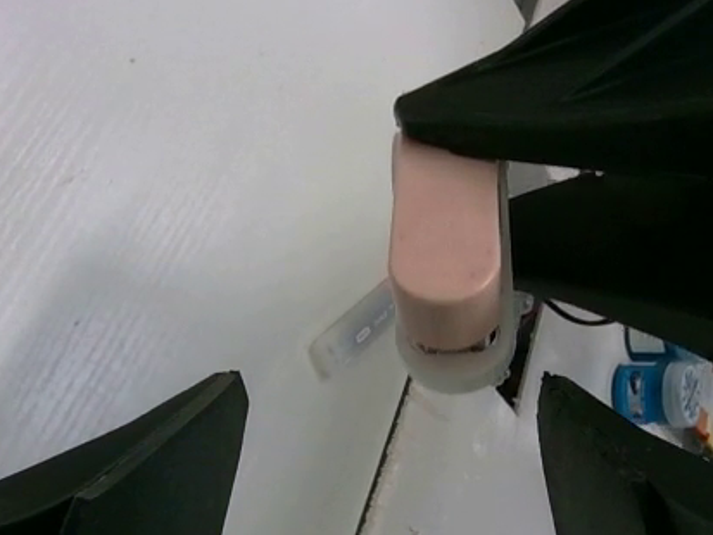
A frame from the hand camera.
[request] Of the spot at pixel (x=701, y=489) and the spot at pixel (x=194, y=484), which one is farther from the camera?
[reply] Between the spot at pixel (x=194, y=484) and the spot at pixel (x=701, y=489), the more distant from the lens is the spot at pixel (x=194, y=484).
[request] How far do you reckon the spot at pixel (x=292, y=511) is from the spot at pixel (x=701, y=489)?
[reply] The spot at pixel (x=292, y=511) and the spot at pixel (x=701, y=489) are 30.2 centimeters apart.
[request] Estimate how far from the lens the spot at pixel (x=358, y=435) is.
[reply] Measured from the camera, the spot at pixel (x=358, y=435) is 39.3 centimeters away.
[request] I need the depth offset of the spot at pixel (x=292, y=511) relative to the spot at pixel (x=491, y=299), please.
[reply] The camera's distance to the spot at pixel (x=292, y=511) is greater than its distance to the spot at pixel (x=491, y=299) by 22.4 centimeters.
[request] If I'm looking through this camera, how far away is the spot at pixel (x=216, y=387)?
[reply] Looking through the camera, the spot at pixel (x=216, y=387) is about 13.7 centimeters away.
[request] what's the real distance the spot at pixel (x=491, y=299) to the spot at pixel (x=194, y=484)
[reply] Between the spot at pixel (x=491, y=299) and the spot at pixel (x=194, y=484), the distance is 6.3 centimeters.
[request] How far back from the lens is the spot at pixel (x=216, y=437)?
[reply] From the viewpoint of this photo, the spot at pixel (x=216, y=437) is 13.2 centimeters away.
